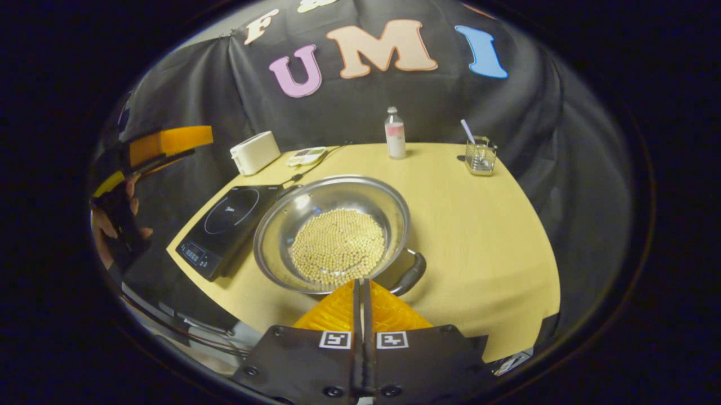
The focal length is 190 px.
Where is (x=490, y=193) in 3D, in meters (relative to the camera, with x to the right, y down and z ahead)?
(0.329, -0.039, 0.380)

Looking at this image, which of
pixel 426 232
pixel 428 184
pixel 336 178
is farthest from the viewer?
pixel 428 184

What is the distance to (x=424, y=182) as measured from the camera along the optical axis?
0.462 metres

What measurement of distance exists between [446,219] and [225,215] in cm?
54.4

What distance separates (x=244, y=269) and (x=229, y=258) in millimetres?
41

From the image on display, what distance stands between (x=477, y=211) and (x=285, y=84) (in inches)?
36.42

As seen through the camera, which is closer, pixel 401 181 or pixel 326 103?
pixel 401 181

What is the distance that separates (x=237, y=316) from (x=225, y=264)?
0.406 ft

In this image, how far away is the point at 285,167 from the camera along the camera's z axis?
68.2 cm

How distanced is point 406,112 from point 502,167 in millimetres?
425

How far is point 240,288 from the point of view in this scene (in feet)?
0.873

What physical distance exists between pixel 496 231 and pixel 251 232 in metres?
0.550

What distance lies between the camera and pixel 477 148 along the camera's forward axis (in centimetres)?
39.4

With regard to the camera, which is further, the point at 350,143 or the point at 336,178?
the point at 350,143

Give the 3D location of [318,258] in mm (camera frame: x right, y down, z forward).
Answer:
(-78, 105, 311)

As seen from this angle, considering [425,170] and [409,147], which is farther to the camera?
[409,147]

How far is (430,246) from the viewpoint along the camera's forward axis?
306 mm

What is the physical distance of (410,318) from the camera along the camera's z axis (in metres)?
0.087

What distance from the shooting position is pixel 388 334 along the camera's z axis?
6.7 centimetres

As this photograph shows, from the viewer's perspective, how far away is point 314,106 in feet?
2.205

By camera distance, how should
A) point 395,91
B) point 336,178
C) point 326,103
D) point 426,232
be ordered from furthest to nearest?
point 326,103 → point 395,91 → point 336,178 → point 426,232

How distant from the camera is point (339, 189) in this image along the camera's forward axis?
38.7 cm

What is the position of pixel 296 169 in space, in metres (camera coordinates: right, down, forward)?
(-0.249, -0.166, 0.652)
